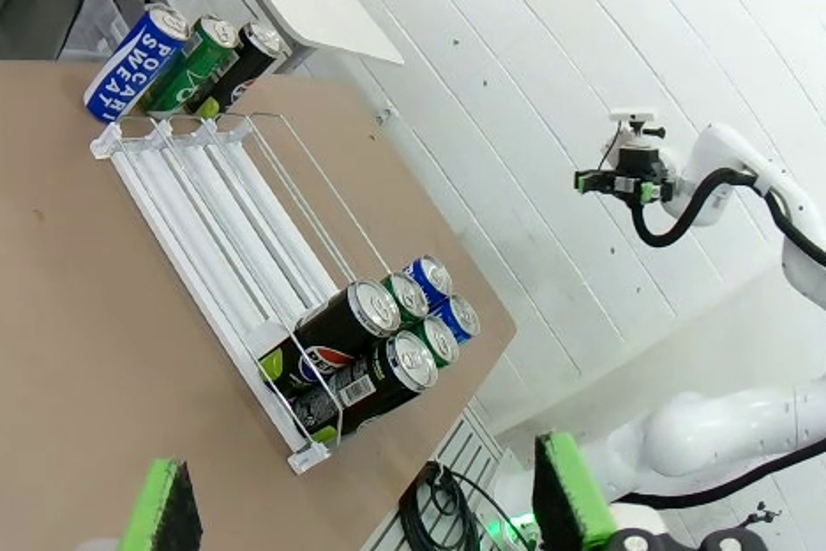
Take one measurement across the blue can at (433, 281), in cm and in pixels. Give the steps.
Physical size ≈ 5.0 cm
Endpoints: (417, 260), (446, 297)
Apparent size = √((446 − 417)² + (297 − 260)²) = 47 px
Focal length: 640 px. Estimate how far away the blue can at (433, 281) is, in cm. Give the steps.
Distance = focal length × physical size ÷ apparent size = 640 × 5.0 ÷ 47 = 68.1 cm
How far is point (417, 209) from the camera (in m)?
1.131
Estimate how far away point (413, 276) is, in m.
0.671
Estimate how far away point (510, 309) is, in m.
2.189
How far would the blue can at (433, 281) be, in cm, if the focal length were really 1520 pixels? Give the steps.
Distance = focal length × physical size ÷ apparent size = 1520 × 5.0 ÷ 47 = 161.7 cm
